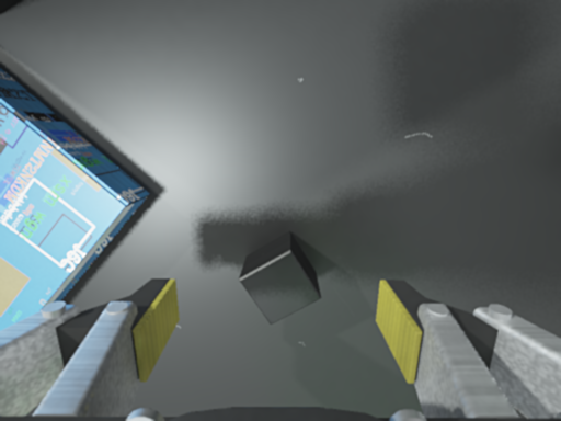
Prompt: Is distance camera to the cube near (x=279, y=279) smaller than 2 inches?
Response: no

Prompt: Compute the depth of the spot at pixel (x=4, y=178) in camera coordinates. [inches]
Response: 3.9

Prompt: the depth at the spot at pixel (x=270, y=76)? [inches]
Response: 4.2

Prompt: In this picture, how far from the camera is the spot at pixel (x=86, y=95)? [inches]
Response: 4.3

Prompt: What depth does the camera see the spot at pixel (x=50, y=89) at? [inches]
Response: 4.3

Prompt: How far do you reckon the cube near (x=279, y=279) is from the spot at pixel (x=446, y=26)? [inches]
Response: 4.1

